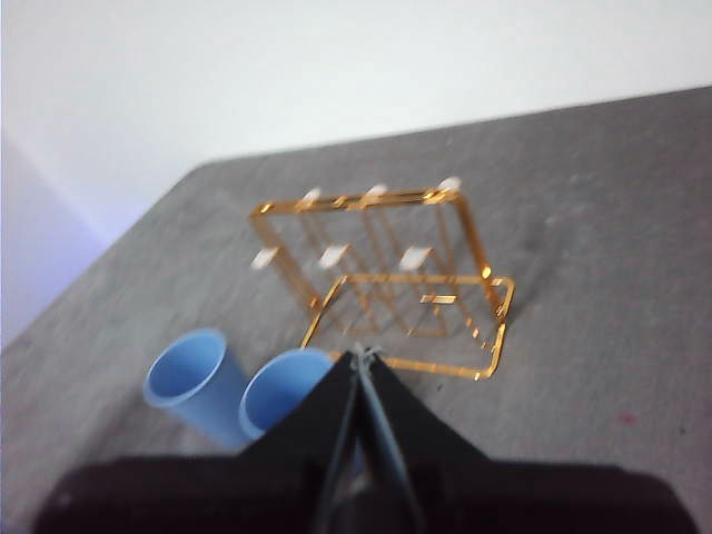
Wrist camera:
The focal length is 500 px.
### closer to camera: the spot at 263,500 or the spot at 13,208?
the spot at 263,500

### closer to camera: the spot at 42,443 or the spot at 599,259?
the spot at 599,259

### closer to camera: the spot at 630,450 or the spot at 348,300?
the spot at 630,450

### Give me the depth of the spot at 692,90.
0.667 m

